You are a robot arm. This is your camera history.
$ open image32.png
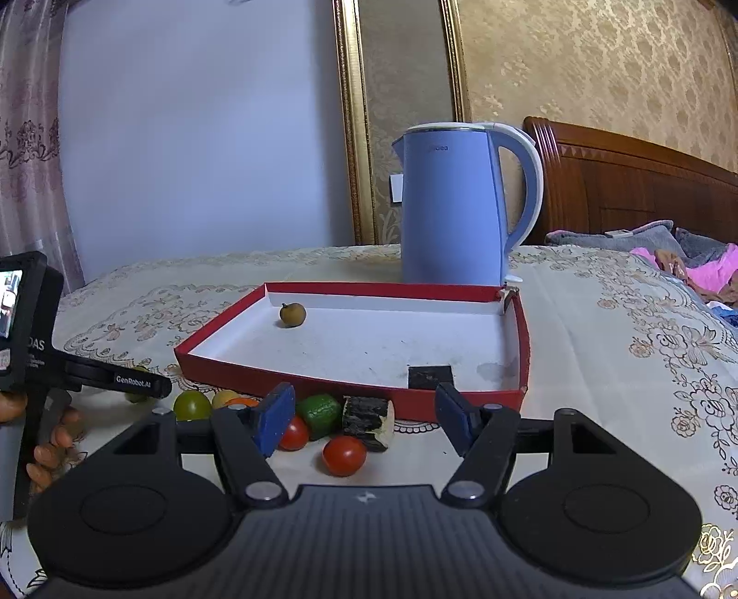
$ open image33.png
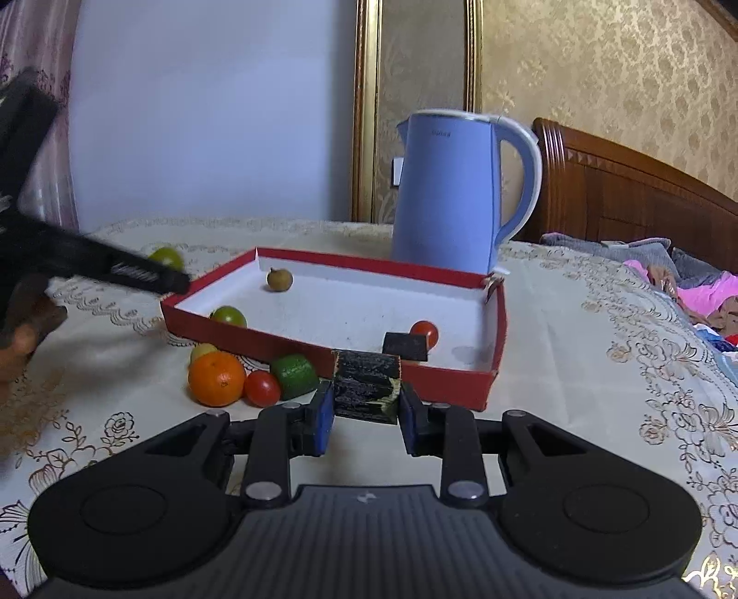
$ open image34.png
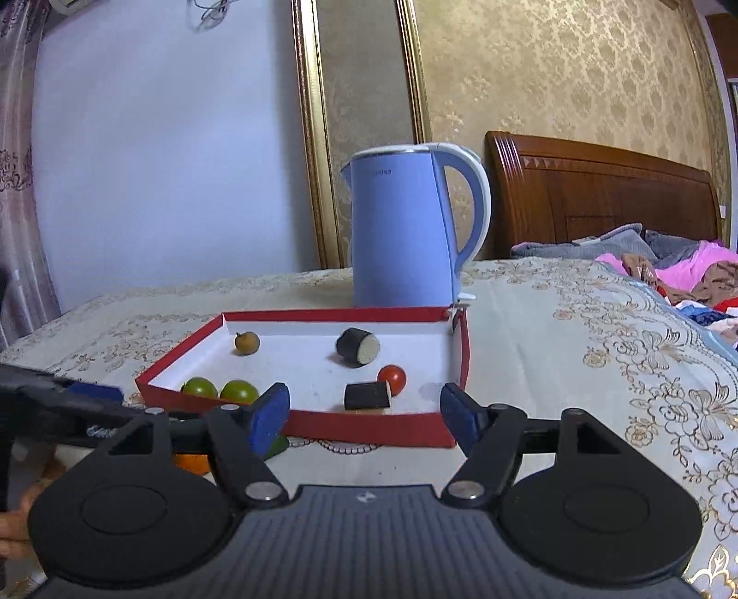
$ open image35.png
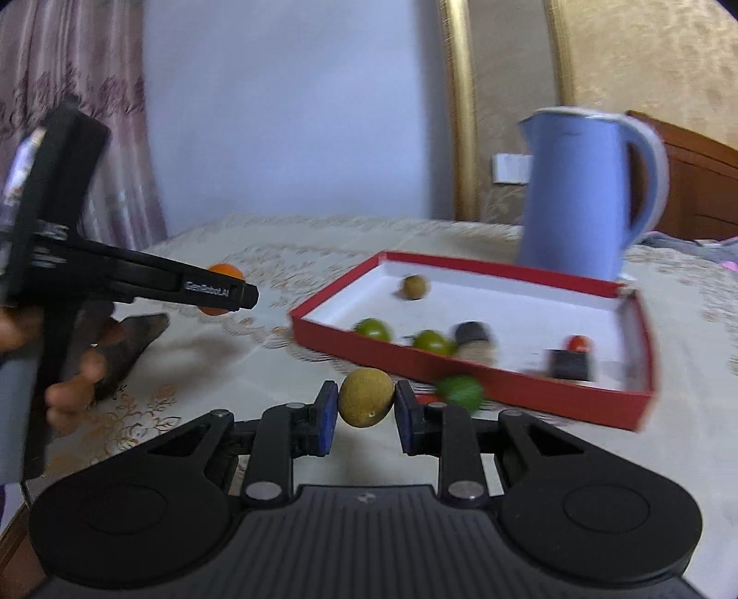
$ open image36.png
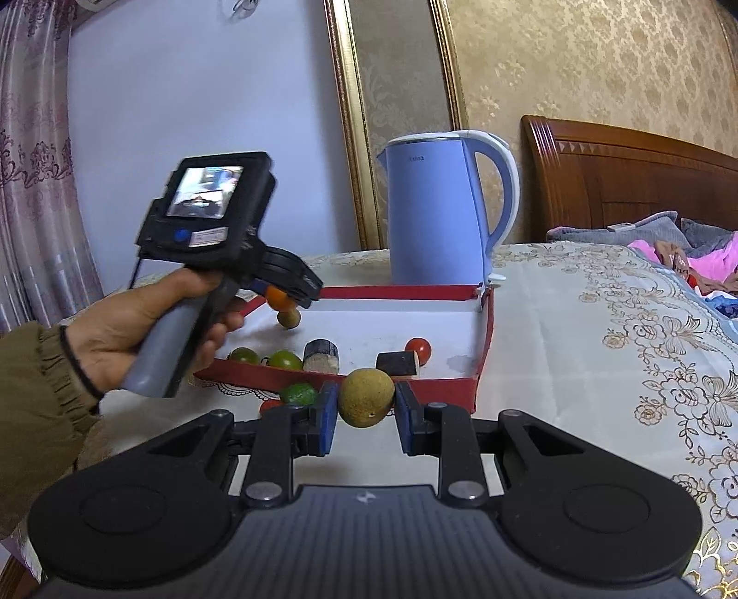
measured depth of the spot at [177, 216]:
21.8cm
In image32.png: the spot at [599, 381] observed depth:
25.1cm
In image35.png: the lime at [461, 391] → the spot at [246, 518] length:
18.7cm
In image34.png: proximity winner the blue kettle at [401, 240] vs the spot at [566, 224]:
the blue kettle at [401, 240]
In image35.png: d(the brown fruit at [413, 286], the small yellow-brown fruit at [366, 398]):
26.2cm
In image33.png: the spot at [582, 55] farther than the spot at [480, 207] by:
45.4cm
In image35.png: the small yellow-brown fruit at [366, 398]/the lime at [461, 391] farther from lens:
the lime
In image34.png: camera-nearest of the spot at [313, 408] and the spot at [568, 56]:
the spot at [313, 408]
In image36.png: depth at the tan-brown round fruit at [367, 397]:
12.7cm
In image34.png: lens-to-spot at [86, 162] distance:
94.8cm
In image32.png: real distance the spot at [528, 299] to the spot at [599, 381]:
18.6cm
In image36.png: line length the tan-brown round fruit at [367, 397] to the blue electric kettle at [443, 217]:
36.7cm
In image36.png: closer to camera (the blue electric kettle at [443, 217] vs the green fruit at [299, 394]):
the green fruit
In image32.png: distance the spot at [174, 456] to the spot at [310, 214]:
115.5cm
